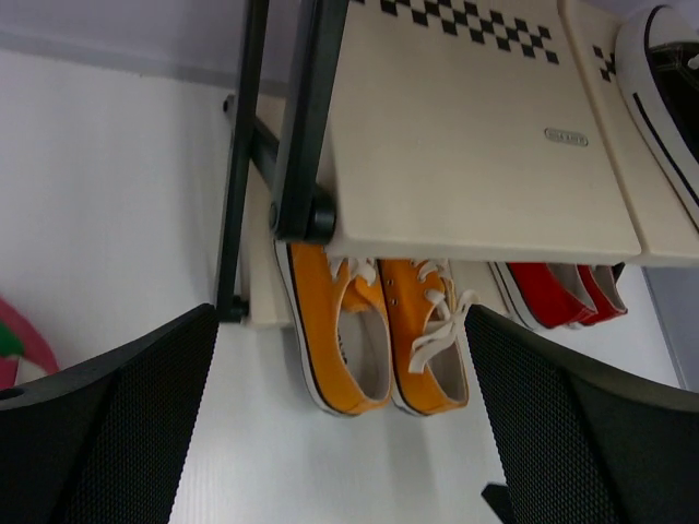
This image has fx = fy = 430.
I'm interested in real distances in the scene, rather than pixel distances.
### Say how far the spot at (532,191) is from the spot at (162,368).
approximately 23.4cm

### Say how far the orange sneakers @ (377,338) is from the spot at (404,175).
approximately 17.4cm

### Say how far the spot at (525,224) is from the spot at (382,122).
approximately 10.3cm

